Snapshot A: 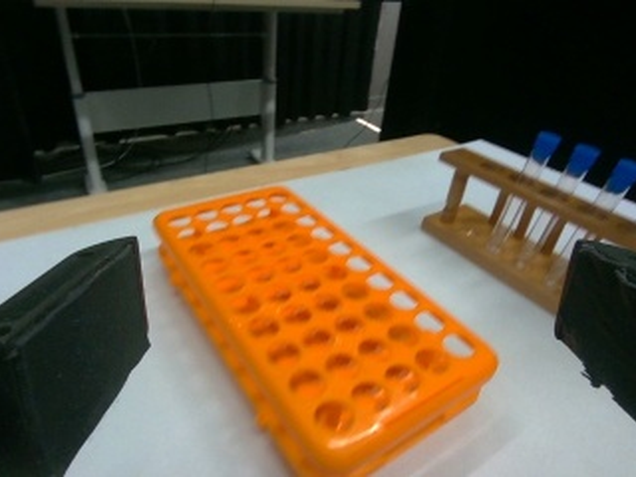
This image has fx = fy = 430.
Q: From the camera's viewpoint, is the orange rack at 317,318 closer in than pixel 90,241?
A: yes
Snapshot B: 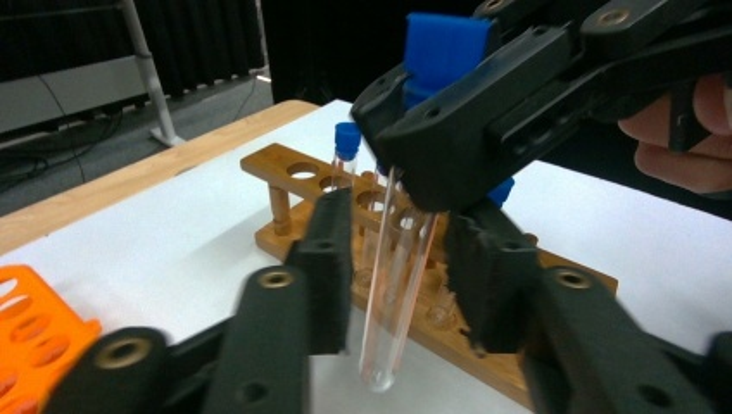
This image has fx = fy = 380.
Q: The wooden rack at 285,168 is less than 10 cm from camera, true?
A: no
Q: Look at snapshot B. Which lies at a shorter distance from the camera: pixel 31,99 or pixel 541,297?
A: pixel 541,297
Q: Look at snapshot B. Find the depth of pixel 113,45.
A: Approximately 178.5 cm.
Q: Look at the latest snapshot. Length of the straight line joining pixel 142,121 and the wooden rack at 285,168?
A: Straight line: 204.6 cm.
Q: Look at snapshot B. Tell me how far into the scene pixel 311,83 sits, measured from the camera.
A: 147.6 cm or so.
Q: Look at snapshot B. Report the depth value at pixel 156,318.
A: Roughly 26.1 cm.
